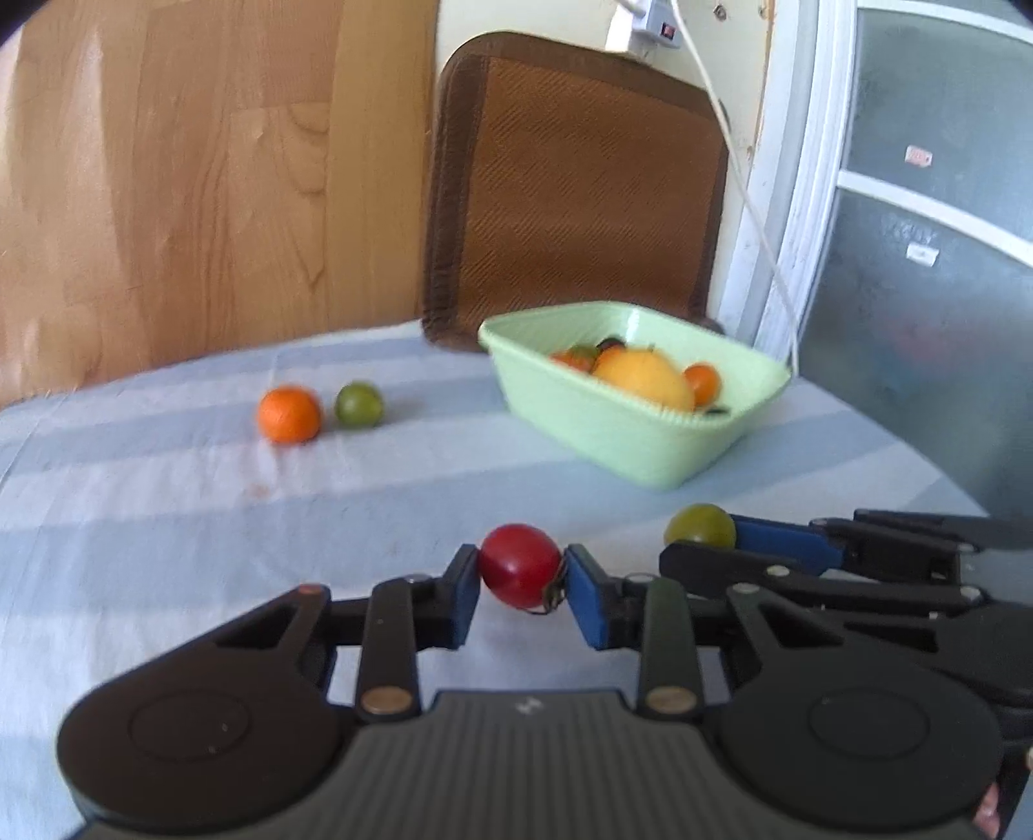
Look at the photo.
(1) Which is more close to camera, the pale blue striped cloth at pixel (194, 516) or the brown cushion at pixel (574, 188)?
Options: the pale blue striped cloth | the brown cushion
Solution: the pale blue striped cloth
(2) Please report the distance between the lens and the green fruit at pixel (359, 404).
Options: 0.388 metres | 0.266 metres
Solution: 0.266 metres
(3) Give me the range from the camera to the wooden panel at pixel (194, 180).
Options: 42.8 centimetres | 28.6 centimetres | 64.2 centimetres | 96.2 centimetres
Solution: 28.6 centimetres
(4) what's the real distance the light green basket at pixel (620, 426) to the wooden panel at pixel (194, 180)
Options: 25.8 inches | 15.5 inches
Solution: 15.5 inches
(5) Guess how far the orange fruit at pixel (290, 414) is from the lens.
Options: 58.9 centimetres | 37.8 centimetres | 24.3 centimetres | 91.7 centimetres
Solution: 24.3 centimetres
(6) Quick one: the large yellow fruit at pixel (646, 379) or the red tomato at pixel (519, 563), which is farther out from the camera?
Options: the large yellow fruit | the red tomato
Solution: the large yellow fruit
